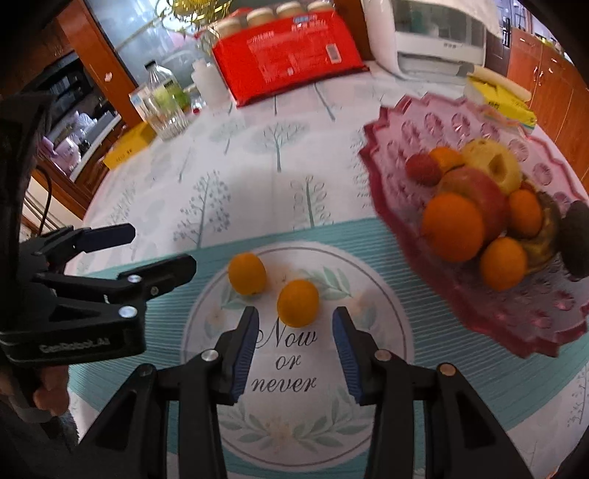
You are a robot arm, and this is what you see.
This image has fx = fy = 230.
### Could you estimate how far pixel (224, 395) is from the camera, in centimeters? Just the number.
6.5

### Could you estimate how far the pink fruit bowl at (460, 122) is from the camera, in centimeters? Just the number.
17.5

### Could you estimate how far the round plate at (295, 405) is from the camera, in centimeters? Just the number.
14.4

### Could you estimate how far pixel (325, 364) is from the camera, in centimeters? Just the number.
15.5

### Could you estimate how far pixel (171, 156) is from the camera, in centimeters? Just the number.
36.1

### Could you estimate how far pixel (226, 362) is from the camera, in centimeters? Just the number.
7.7

